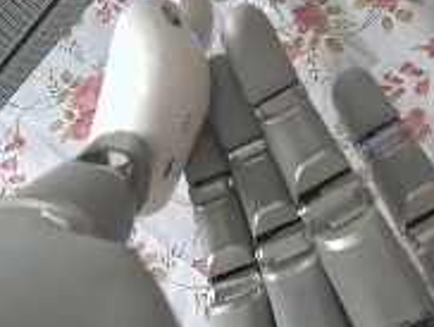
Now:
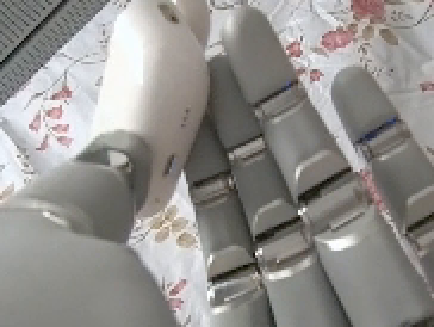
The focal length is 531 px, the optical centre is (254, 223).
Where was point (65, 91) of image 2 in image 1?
[18, 141]
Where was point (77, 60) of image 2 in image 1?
[27, 108]
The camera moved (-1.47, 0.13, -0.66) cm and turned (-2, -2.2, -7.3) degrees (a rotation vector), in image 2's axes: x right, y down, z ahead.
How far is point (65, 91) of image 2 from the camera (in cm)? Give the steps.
Match in image 1: (18, 141)
Lens distortion: small, but non-square pixels can throw off triangulation
Depth by eye: about 75.4 cm
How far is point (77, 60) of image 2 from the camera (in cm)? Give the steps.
Match in image 1: (27, 108)
Lens distortion: small, but non-square pixels can throw off triangulation
Depth by eye: about 77.0 cm
